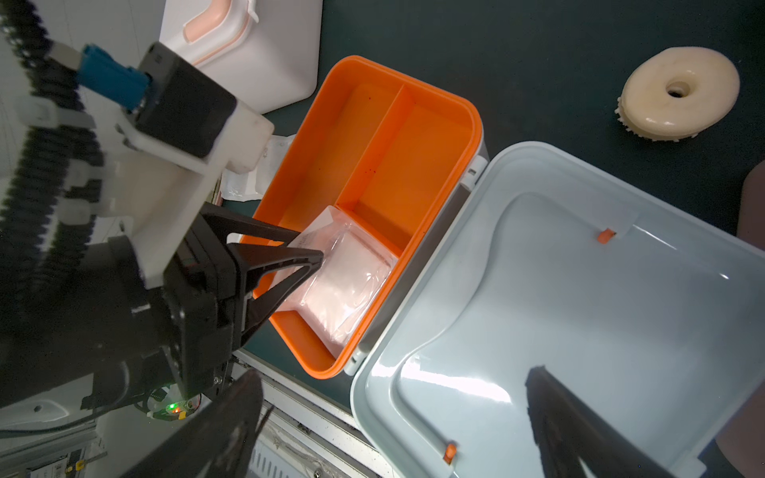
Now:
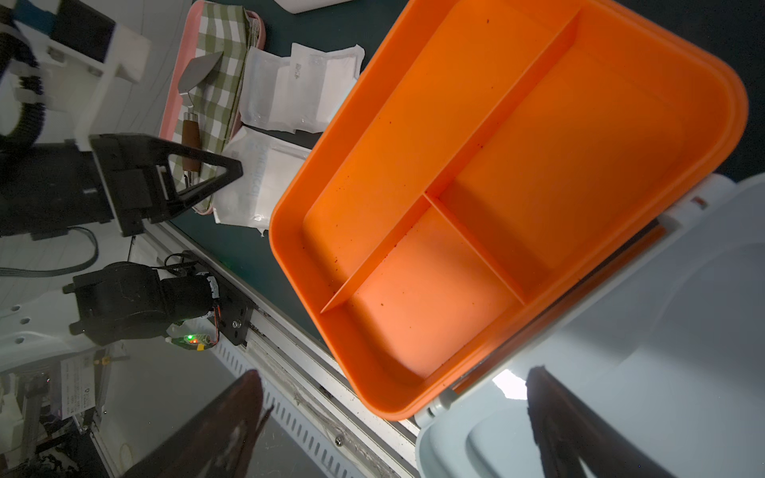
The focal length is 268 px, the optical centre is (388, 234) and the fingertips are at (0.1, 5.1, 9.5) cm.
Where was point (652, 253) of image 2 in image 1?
[464, 209]
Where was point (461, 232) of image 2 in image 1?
[364, 228]
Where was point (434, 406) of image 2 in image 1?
[355, 354]
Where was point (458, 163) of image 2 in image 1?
[359, 185]
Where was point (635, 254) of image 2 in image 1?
[458, 213]
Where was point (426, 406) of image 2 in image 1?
[350, 357]
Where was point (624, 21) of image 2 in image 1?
[423, 88]
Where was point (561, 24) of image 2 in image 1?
[397, 93]
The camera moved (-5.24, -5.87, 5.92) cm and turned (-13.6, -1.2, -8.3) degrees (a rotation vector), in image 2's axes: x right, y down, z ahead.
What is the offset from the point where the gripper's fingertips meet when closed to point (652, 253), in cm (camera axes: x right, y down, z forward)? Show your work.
Match in image 1: (464, 209)
Lens distortion: small
Corrected for the turn = (464, 209) rotated by (13.6, 1.2, 8.3) degrees = (482, 155)
Disparity in x = 482 - 652 = -170 px
Pixels from centre = 482 - 388 = 94 px
Depth = (focal length * move right - pixels from centre * move ahead) / disparity = (268 * (-5.24) - 94 * 5.92) / (-170) = (-1404.32 - 556.48) / (-170) = -1960.8 / (-170) = 11.5 cm
Right of the camera = (x - centre x) * depth / focal length = (652 - 388) * 11.5 / 268 = 11.3 cm
Down from the camera = (y - centre y) * depth / focal length = (253 - 234) * 11.5 / 268 = 0.8 cm
From the fingertips = (right, down, depth) - fingertips = (11.3, 0.8, 11.5) - (0.1, 5.1, 9.5) = (11.2, -4.3, 2.0) cm
Would the fingertips close on that exact spot? no
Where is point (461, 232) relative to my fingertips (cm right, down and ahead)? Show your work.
Match in image 1: (364, 228)
Lens distortion: small
Corrected for the turn = (364, 228) rotated by (13.6, 1.2, 8.3) degrees = (375, 160)
Disparity in x = 375 - 461 = -86 px
Pixels from centre = 375 - 388 = -13 px
Depth = (focal length * move right - pixels from centre * move ahead) / disparity = (268 * (-5.24) - (-13) * 5.92) / (-86) = (-1404.32 - (-76.96)) / (-86) = -1327.36 / (-86) = 15.4 cm
Right of the camera = (x - centre x) * depth / focal length = (461 - 388) * 15.4 / 268 = 4.2 cm
Down from the camera = (y - centre y) * depth / focal length = (232 - 234) * 15.4 / 268 = -0.1 cm
From the fingertips = (right, down, depth) - fingertips = (4.2, -0.1, 15.4) - (0.1, 5.1, 9.5) = (4.1, -5.2, 5.9) cm
Would the fingertips close on that exact spot? no
